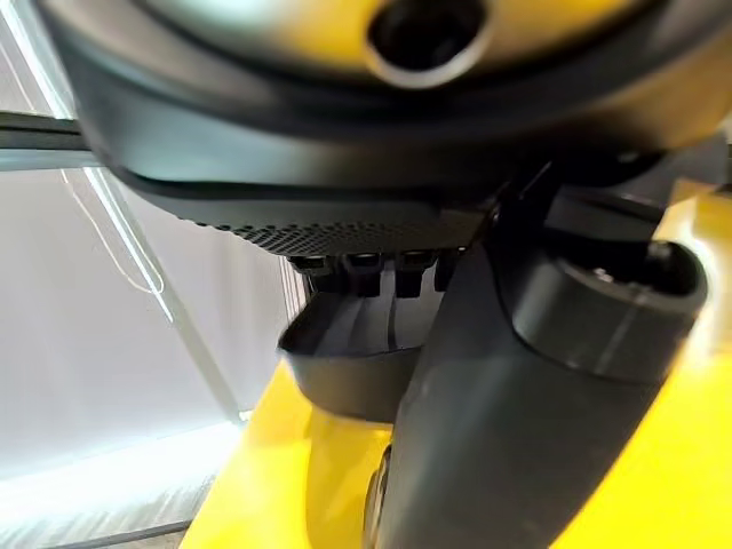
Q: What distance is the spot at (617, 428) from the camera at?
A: It's roughly 60 millimeters from the lens.
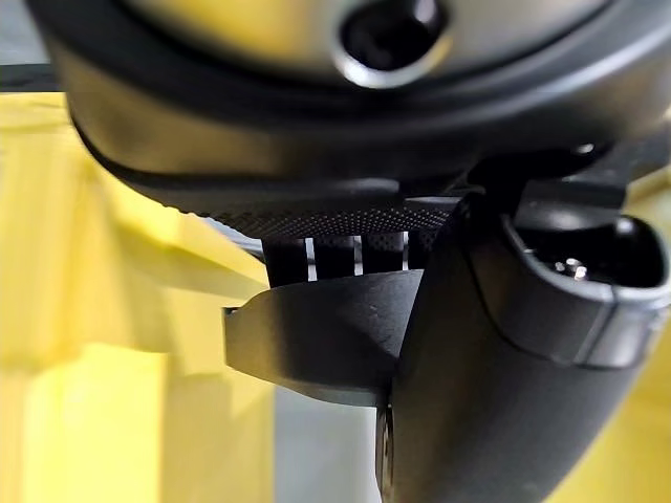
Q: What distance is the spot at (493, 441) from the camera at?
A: It's roughly 77 millimeters from the lens.
